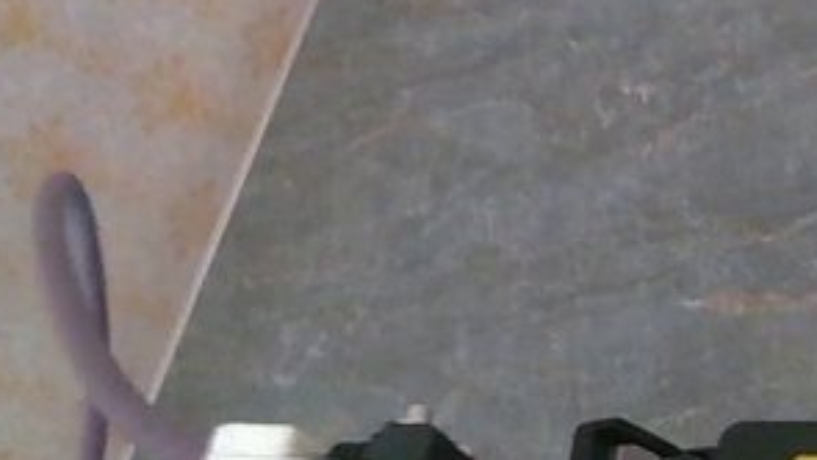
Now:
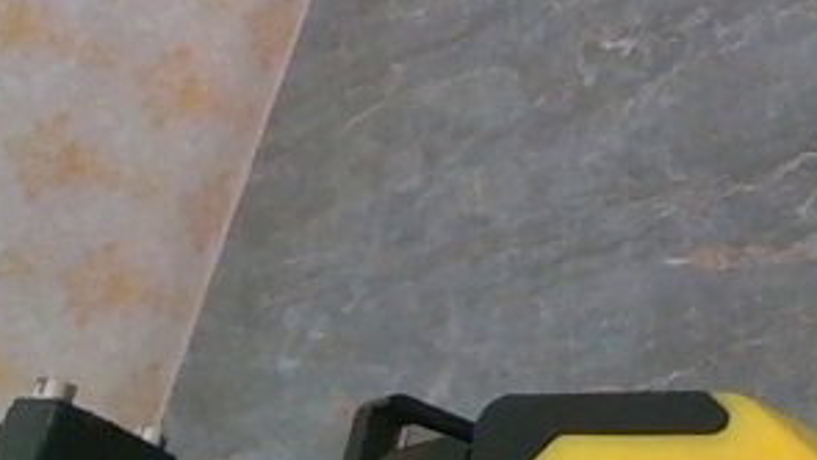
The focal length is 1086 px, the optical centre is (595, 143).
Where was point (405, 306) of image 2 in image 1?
[411, 329]
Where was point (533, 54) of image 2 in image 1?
[548, 91]
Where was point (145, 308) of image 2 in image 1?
[125, 314]
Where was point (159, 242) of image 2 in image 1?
[142, 248]
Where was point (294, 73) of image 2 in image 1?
[294, 89]
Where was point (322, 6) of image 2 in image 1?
[324, 25]
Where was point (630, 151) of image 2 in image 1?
[646, 193]
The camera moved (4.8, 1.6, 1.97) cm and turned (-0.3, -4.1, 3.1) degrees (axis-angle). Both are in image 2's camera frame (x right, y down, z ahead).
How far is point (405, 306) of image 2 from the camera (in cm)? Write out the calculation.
In image 1: (411, 329)
Lens distortion: small
Corrected for the turn = (411, 329) rotated by (0.3, 4.1, -3.1) degrees = (500, 329)
Parallax in x = 500 - 405 = 95 px
Pixels from centre = 500 - 595 = -95 px
Depth = (focal length · move right - pixels from centre · move ahead) / parallax = (1086 · 4.8 - (-95) · 1.97) / 95 = (5212.8 - (-187.15)) / 95 = 5399.95 / 95 = 56.8 cm
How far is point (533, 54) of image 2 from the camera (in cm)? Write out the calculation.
In image 1: (548, 91)
Lens distortion: small
Corrected for the turn = (548, 91) rotated by (0.3, 4.1, -3.1) degrees = (623, 86)
Parallax in x = 623 - 533 = 90 px
Pixels from centre = 623 - 595 = 28 px
Depth = (focal length · move right - pixels from centre · move ahead) / parallax = (1086 · 4.8 - 28 · 1.97) / 90 = (5212.8 - 55.16) / 90 = 5157.64 / 90 = 57.3 cm
